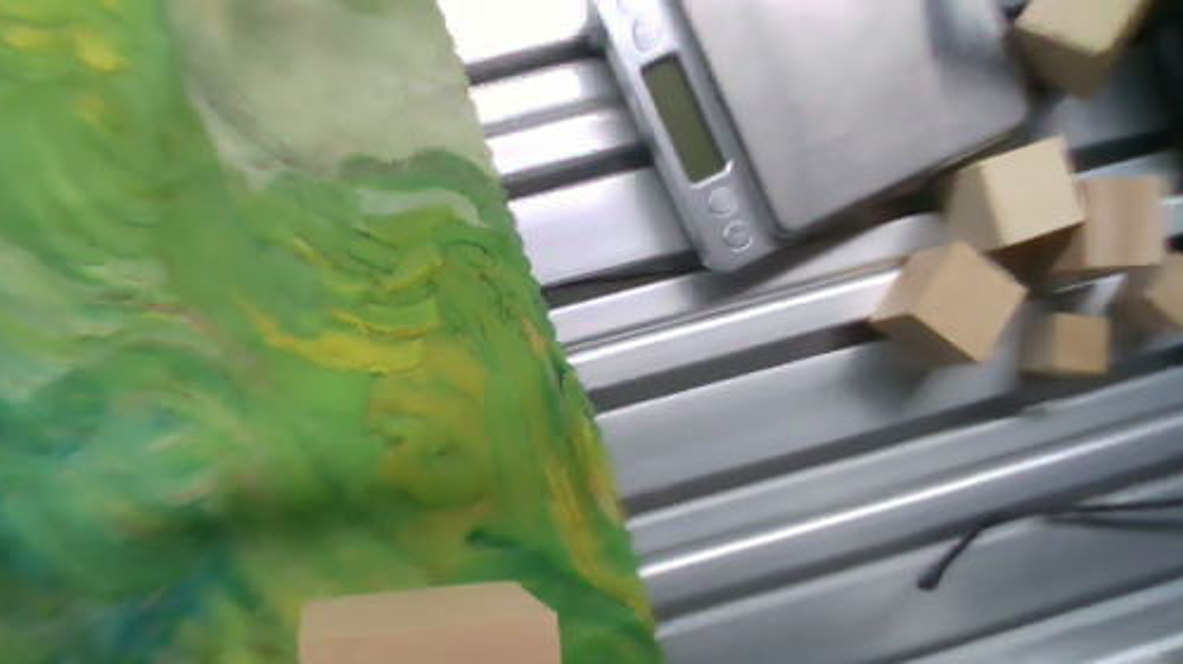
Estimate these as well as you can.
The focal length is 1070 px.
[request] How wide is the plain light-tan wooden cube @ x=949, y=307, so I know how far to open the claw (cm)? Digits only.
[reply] 3.7
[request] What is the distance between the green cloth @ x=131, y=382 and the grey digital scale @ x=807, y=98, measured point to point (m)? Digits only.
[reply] 0.243
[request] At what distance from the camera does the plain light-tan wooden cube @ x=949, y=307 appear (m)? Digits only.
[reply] 0.357
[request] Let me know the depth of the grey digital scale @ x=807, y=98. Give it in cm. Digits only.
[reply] 35.7
